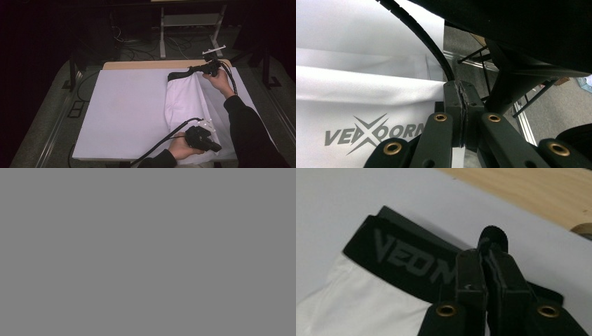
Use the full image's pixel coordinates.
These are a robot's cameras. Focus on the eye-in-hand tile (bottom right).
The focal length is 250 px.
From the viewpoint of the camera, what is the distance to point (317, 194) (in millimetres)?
298

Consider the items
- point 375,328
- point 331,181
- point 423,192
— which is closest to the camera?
point 375,328

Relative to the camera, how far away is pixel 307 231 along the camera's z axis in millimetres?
268

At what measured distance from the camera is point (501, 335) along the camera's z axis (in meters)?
0.076

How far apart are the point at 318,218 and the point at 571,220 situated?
258 mm

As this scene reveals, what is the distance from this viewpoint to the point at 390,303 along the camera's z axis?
203 mm

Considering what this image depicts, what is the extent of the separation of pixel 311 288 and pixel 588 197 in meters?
0.275

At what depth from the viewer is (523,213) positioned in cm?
22.5

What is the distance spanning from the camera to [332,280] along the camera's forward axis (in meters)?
0.226

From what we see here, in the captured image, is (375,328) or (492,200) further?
(492,200)

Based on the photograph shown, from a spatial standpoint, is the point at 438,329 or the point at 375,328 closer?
the point at 438,329

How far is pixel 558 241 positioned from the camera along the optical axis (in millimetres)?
204

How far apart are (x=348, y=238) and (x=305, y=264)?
45 millimetres

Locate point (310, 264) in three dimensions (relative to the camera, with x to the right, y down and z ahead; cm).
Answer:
(-12.5, 1.2, 24.3)

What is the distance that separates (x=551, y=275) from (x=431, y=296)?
3.67 inches

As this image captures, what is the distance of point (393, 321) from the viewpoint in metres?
0.195

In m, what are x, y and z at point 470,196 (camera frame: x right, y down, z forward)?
(0.026, -0.054, 0.248)
